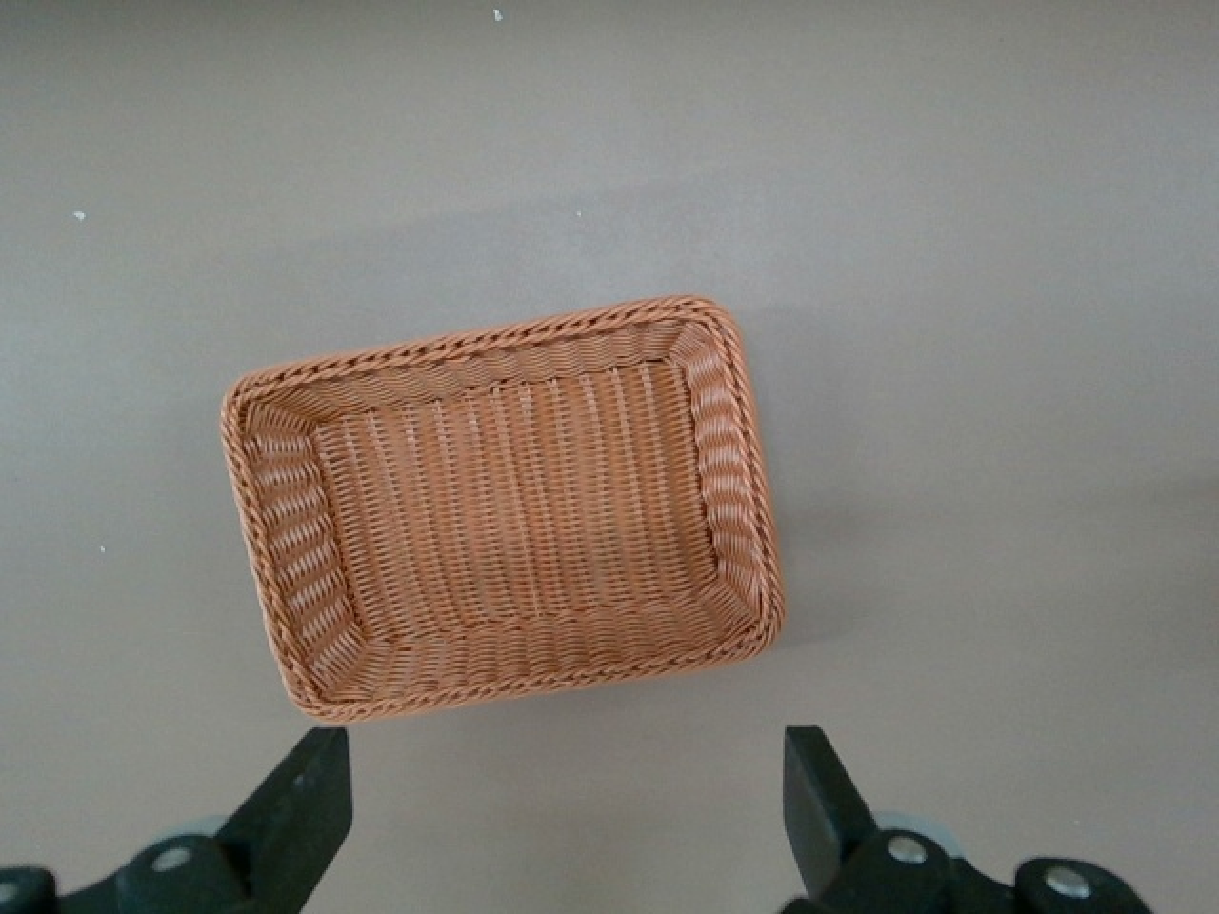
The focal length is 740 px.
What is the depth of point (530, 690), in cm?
49.7
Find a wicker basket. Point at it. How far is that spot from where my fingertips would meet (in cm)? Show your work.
Where the fingertips would meet: pixel (569, 744), depth ≈ 16.4 cm
Wicker basket: pixel (743, 496), depth ≈ 48.7 cm
Ahead = object depth - fingertip depth = 48.7 - 16.4 = 32.3 cm
Right of the fingertips ≈ 9.5 cm
Down from the fingertips ≈ -4.2 cm
Distance = √(ahead² + right² + down²) = √(32.3² + 9.5² + (-4.2)²) = 33.9 cm
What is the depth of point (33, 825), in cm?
58.1
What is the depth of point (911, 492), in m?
0.540
